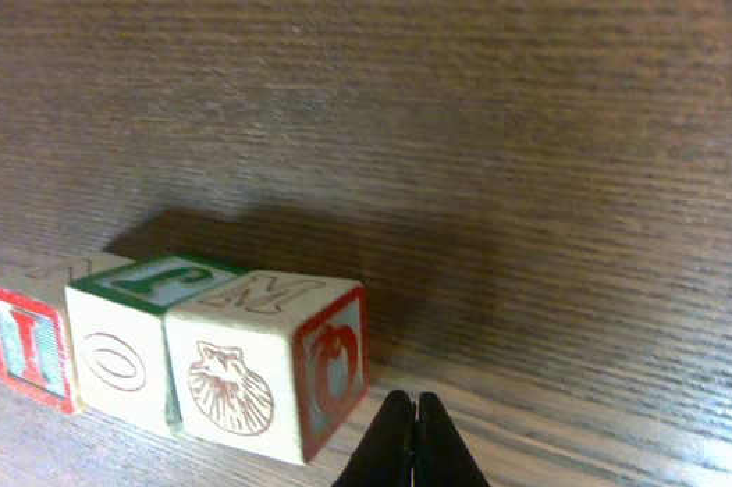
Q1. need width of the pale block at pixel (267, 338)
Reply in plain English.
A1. Something like 1.7 inches.

